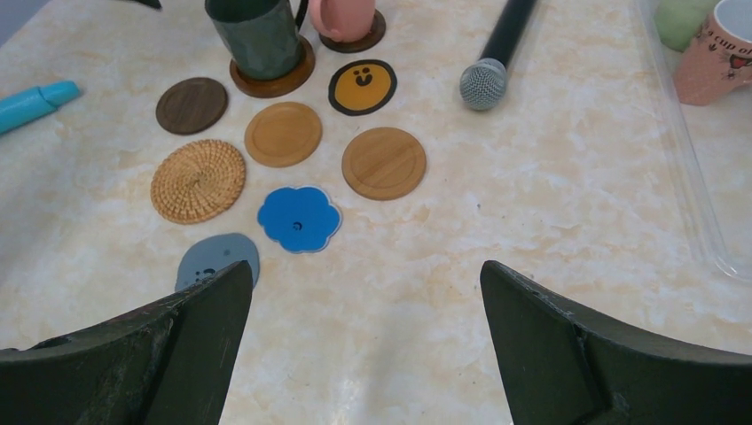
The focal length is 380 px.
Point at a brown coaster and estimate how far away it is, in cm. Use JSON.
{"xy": [199, 176], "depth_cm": 42.4}
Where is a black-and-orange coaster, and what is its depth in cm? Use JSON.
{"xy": [364, 81], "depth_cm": 46.9}
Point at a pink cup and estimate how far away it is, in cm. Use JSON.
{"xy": [340, 17], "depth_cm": 44.9}
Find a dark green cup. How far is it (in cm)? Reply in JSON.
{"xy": [254, 22], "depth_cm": 39.6}
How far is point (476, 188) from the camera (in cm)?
39.4
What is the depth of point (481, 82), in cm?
40.1
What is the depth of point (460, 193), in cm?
39.3
